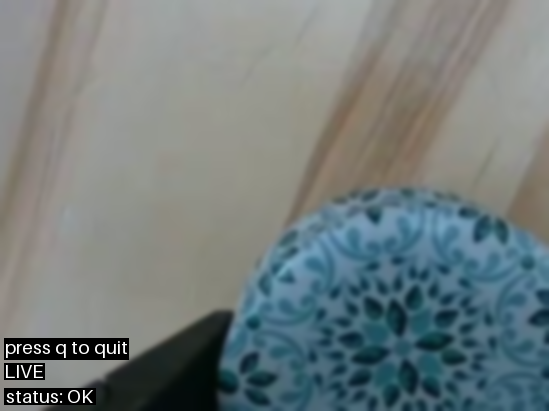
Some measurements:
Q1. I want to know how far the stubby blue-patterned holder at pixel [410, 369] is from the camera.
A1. approx. 9.4cm

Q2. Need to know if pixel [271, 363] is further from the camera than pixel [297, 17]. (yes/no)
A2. no

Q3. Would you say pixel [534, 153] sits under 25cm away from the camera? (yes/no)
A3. yes

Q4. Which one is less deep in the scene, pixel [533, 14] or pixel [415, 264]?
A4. pixel [415, 264]

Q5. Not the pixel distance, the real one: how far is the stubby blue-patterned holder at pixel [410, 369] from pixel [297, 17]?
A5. approx. 8.5cm

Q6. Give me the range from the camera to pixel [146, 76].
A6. approx. 13.4cm

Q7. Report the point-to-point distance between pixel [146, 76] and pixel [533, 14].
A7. approx. 9.6cm

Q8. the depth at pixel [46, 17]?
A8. approx. 13.3cm

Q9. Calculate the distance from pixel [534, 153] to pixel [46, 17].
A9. approx. 12.2cm

